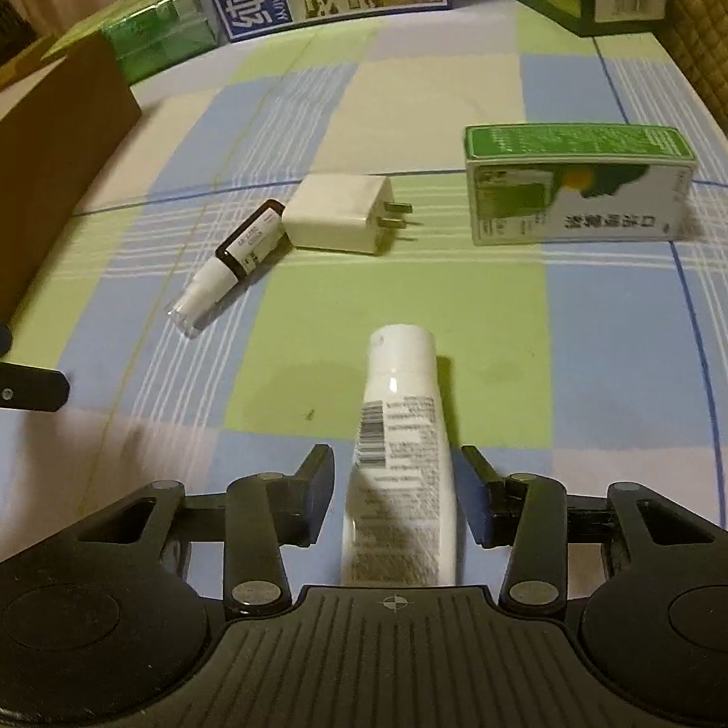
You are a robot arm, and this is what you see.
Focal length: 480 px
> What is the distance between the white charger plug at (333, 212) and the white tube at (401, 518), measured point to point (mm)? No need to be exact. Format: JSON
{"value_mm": 171}
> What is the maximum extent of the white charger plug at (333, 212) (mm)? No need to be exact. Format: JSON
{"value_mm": 67}
